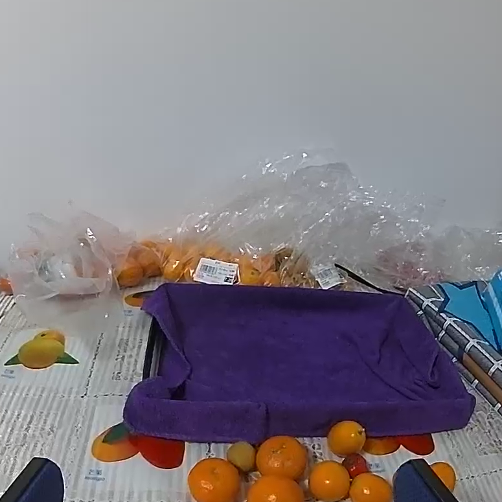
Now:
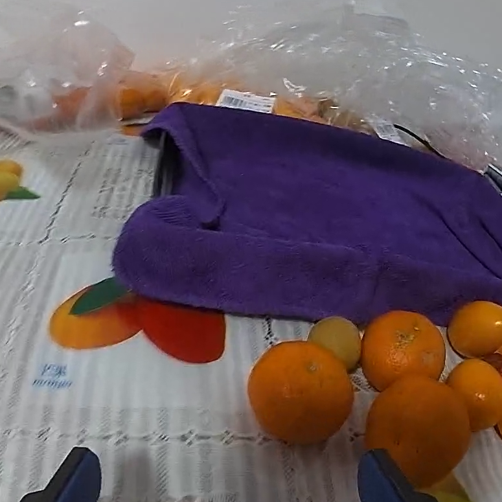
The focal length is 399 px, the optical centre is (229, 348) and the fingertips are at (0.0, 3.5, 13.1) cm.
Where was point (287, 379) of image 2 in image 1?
[202, 478]
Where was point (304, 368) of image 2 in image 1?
[211, 472]
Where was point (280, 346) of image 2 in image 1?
[203, 461]
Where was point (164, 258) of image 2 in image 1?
[148, 416]
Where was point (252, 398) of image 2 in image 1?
[189, 486]
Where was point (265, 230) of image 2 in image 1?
[213, 387]
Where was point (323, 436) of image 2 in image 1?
out of view
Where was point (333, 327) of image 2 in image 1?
[239, 448]
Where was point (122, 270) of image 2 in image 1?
[128, 421]
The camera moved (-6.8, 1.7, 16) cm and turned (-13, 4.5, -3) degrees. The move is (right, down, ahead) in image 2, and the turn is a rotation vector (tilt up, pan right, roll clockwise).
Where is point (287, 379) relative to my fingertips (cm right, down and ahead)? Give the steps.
Same point in image 1: (202, 478)
Lens distortion: small
With the camera's turn undone = (202, 478) rotated by (13, -4.5, 3) degrees = (168, 382)
Disparity in x = 168 - 287 = -119 px
Pixels from centre = 168 - 229 = -61 px
Depth = (focal length * move right - pixels from centre * move ahead) / disparity = (399 * (-6.8) - (-61) * 16) / (-119) = (-2713.2 - (-976)) / (-119) = -1737.2 / (-119) = 14.6 cm
Right of the camera = (x - centre x) * depth / focal length = (287 - 229) * 14.6 / 399 = 2.1 cm
Down from the camera = (y - centre y) * depth / focal length = (379 - 348) * 14.6 / 399 = 1.1 cm
From the fingertips = (right, down, depth) - fingertips = (2.1, 1.1, 14.6) - (0.0, 3.5, 13.1) = (2.1, -2.4, 1.5) cm
Between the fingers? no
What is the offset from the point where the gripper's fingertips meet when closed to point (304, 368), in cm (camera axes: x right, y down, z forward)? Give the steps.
Same point in image 1: (211, 472)
Lens distortion: small
With the camera's turn undone = (211, 472) rotated by (13, -4.5, 3) degrees = (177, 376)
Disparity in x = 177 - 304 = -127 px
Pixels from centre = 177 - 229 = -52 px
Depth = (focal length * move right - pixels from centre * move ahead) / disparity = (399 * (-6.8) - (-52) * 16) / (-127) = (-2713.2 - (-832)) / (-127) = -1881.2 / (-127) = 14.8 cm
Right of the camera = (x - centre x) * depth / focal length = (304 - 229) * 14.8 / 399 = 2.8 cm
Down from the camera = (y - centre y) * depth / focal length = (368 - 348) * 14.8 / 399 = 0.7 cm
From the fingertips = (right, down, depth) - fingertips = (2.8, 0.7, 14.8) - (0.0, 3.5, 13.1) = (2.8, -2.8, 1.7) cm
Between the fingers? no
